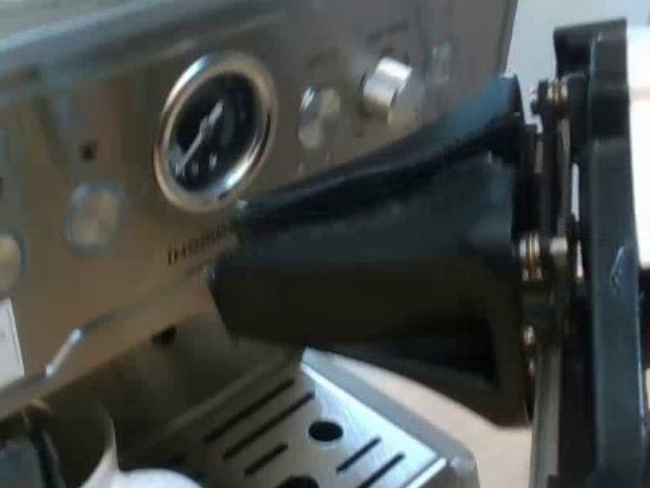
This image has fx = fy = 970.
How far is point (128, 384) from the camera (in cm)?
45.5
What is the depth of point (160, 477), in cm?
35.8
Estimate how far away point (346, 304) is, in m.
0.207
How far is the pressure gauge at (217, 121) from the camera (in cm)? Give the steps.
True size ~ 4.5 cm
Edges: (189, 208), (240, 53)
Size in pixels = sqrt((240 - 189)**2 + (208 - 53)**2) = 163 px
Distance from the camera = focal length * true size / size in pixels = 970 * 4.5 / 163 = 26.8 cm
